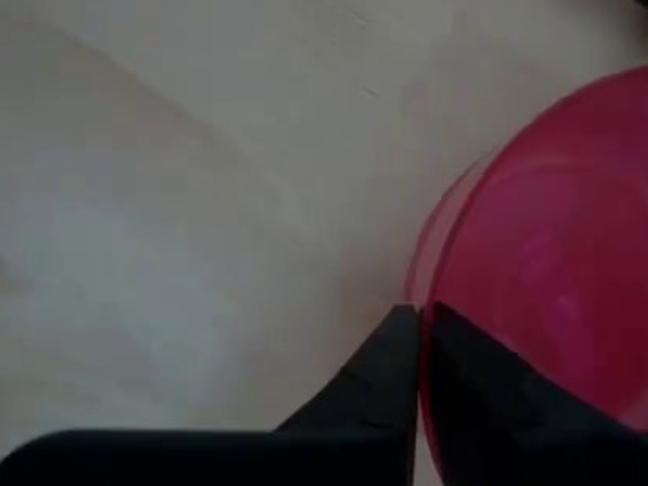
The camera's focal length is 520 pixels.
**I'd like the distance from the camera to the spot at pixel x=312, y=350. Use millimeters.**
176 mm

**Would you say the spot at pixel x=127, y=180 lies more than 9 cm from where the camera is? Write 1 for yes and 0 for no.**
1

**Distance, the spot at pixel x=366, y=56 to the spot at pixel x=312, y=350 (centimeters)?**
10.5 cm

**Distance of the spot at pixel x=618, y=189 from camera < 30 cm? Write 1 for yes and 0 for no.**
1

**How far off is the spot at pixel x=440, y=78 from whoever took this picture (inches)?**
7.1 in

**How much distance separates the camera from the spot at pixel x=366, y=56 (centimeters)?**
18.5 cm

